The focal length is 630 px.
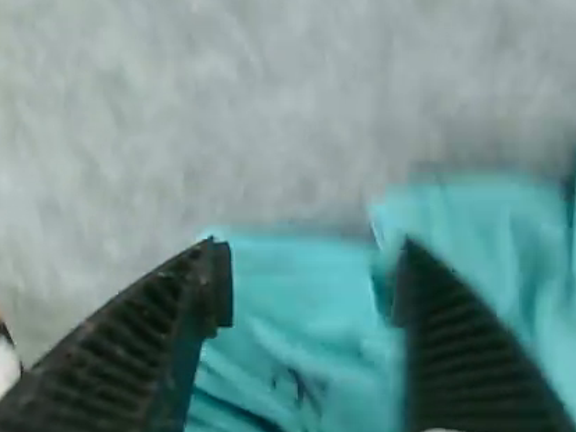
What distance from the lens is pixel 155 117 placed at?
0.174m

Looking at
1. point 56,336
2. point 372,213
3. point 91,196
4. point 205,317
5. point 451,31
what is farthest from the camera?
point 56,336

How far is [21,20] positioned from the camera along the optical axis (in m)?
0.162

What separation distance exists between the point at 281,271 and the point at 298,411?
0.044 m

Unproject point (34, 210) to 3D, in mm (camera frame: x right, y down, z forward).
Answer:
(-83, -2, 205)

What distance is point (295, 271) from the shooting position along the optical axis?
0.620 ft

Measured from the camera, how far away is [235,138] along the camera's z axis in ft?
0.571

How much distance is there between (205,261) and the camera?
0.127m

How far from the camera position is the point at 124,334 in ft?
0.339

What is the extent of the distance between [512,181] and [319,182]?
0.051 metres

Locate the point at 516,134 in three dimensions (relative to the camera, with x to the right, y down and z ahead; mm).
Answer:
(57, -21, 159)

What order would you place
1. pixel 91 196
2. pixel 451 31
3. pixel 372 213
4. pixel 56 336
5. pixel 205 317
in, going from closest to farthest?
pixel 205 317 → pixel 451 31 → pixel 372 213 → pixel 91 196 → pixel 56 336

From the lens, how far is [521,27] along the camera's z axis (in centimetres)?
14.3

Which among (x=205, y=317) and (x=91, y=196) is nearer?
(x=205, y=317)

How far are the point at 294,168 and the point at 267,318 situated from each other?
0.151 feet

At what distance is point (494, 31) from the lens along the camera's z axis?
5.68 inches

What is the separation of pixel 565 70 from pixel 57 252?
16.5 centimetres

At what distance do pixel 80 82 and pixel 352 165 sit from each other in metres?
0.079

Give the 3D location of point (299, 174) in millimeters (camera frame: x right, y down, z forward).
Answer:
(3, -12, 178)

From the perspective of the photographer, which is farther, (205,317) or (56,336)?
(56,336)

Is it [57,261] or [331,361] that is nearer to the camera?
[331,361]

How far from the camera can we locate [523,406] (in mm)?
91
